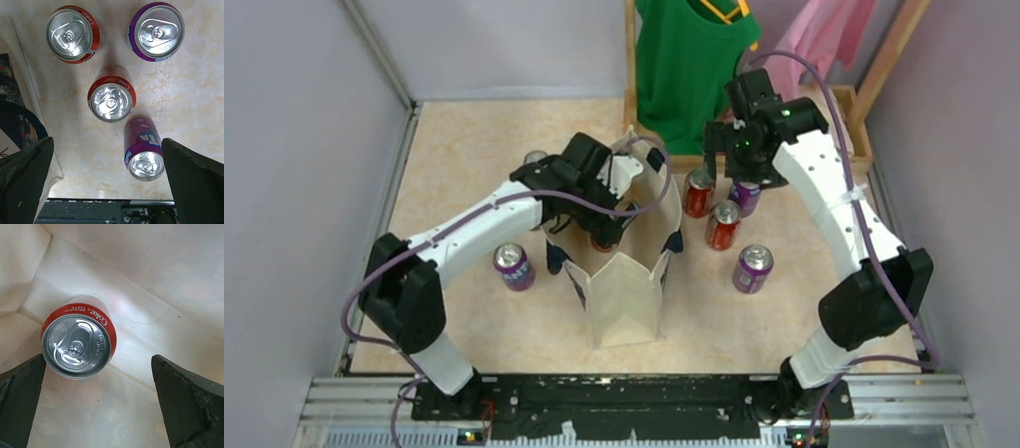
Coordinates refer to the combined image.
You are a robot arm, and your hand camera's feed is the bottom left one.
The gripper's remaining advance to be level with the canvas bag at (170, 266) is 75 mm.
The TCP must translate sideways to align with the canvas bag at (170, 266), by 65 mm right.
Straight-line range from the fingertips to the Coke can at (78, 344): 27 mm.
